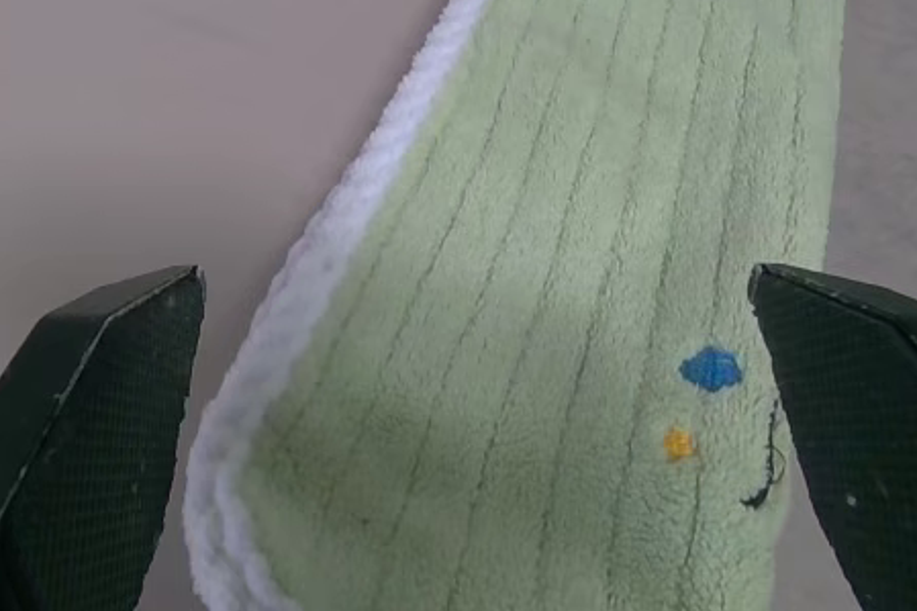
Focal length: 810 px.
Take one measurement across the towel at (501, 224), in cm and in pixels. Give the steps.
Actual size: about 11.4 cm
Edge pixels: (324, 207), (822, 255)
Size in pixels = sqrt((822 - 324)^2 + (255 - 207)^2) = 500 px
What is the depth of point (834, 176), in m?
0.206
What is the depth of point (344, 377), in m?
0.159
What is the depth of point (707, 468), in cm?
14.8
